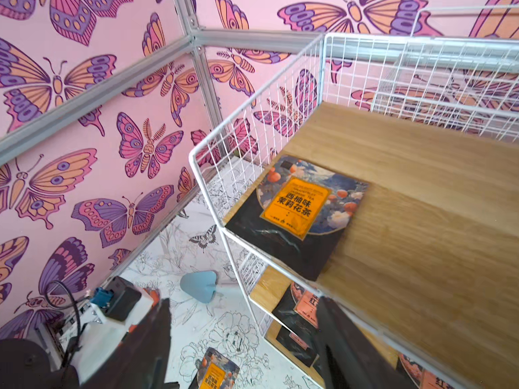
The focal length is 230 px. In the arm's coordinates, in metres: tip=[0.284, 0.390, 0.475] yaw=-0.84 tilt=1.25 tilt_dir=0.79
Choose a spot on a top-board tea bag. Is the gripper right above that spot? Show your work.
Top-board tea bag: at (300, 210)
Where the gripper would land: (259, 341)
Error right in the image ~ 0.035 m
Error up in the image ~ 0.078 m
Image right, in the arm's axes = (cos(yaw), sin(yaw)) = (cos(-0.84), sin(-0.84)) = (0.667, -0.745)
Image up, in the arm's axes = (-sin(yaw), cos(yaw)) = (0.745, 0.667)
Move = error right * image right + error up * image up = 0.035 * (0.667, -0.745) + 0.078 * (0.745, 0.667) = (0.081, 0.026) m
Target = tip + move = (0.284, 0.390) + (0.081, 0.026) = (0.365, 0.416) m
Length of the move = sqrt(0.081**2 + 0.026**2) = 0.085 m
Lined up (within 0.02 m)? 0.085 >= 0.02, so no
